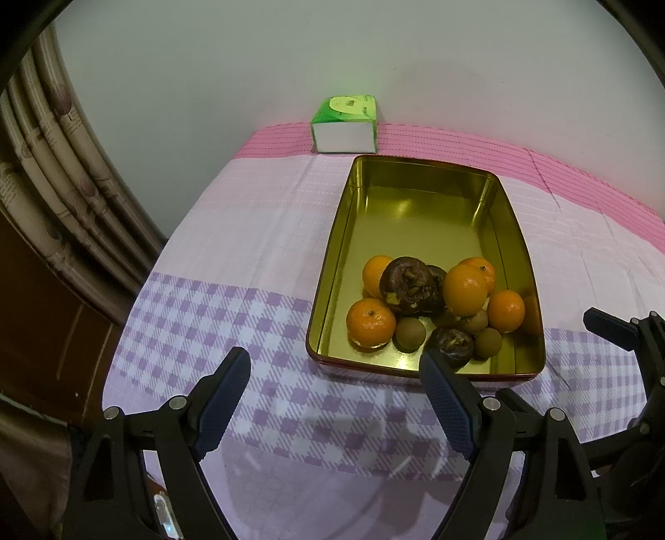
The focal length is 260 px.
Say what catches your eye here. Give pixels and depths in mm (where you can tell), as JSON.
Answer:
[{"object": "gold metal tin", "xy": [415, 207], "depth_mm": 281}, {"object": "cloth", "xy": [233, 232], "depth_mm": 290}, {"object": "curtain", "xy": [54, 175]}]

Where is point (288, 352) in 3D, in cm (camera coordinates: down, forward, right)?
(5.9, 20.6, -3.8)

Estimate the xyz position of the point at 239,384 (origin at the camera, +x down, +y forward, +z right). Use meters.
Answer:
(0.043, 0.095, -0.039)

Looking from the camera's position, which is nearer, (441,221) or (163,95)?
(441,221)

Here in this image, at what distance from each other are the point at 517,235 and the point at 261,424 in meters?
0.280

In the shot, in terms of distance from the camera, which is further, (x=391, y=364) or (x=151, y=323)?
(x=151, y=323)

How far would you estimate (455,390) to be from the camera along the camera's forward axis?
7.9 cm

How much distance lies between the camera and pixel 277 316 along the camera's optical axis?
0.224m

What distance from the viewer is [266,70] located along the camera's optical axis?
0.350m

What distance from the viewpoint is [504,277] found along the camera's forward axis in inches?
8.57

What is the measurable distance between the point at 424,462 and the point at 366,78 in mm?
533

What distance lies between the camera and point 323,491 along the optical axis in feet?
0.469

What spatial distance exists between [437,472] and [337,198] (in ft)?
0.992

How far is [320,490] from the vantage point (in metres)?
0.144

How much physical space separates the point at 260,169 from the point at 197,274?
202mm

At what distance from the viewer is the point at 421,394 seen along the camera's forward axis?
17.7 cm

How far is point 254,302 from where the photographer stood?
23.3cm
